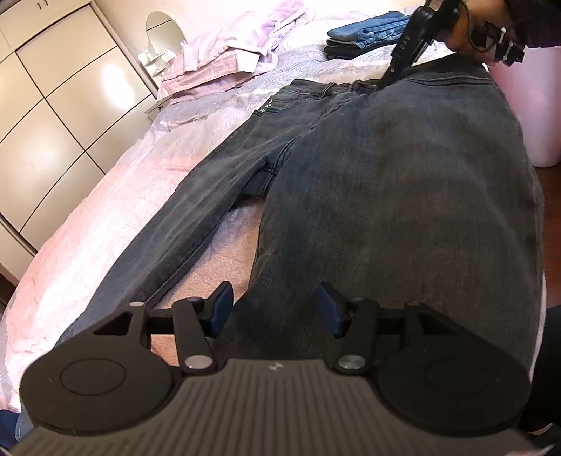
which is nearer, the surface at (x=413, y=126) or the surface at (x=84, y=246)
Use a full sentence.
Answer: Of the surface at (x=413, y=126) and the surface at (x=84, y=246), the camera is closer to the surface at (x=413, y=126).
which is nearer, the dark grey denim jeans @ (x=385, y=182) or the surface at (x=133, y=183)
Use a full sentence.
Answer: Of the dark grey denim jeans @ (x=385, y=182) and the surface at (x=133, y=183), the camera is closer to the dark grey denim jeans @ (x=385, y=182).
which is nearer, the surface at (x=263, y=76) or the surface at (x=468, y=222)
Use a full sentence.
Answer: Of the surface at (x=263, y=76) and the surface at (x=468, y=222), the camera is closer to the surface at (x=468, y=222).
